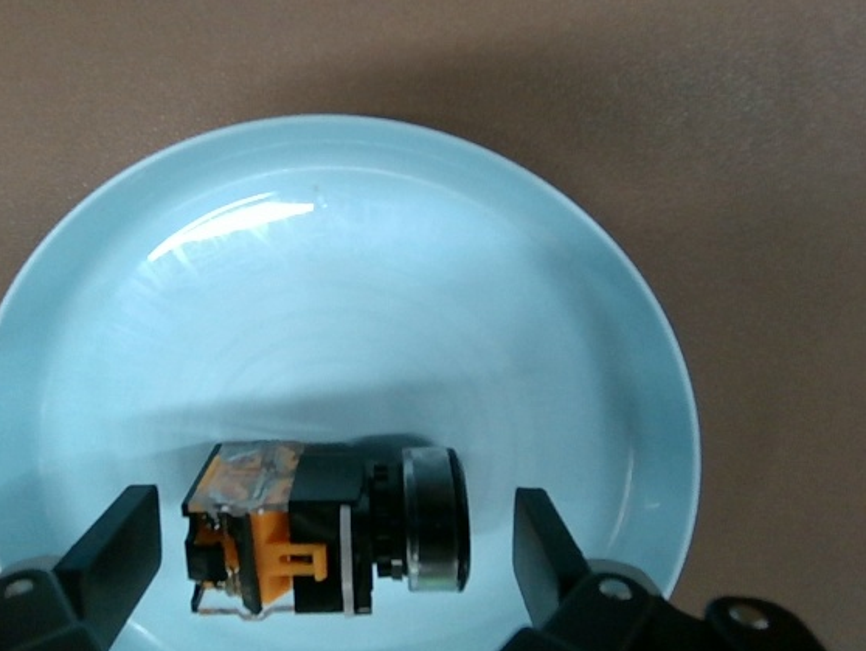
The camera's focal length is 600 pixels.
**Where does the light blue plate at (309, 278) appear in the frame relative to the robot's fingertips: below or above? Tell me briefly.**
In the frame, the light blue plate at (309, 278) is above the robot's fingertips.

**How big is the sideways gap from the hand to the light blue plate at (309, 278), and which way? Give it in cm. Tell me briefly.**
Estimate: 0.6 centimeters to the left.

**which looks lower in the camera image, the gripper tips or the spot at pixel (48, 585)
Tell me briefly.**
The spot at pixel (48, 585) is lower in the camera image.

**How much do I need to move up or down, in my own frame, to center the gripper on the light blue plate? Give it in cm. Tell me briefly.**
6.6 centimeters up in the wrist view.

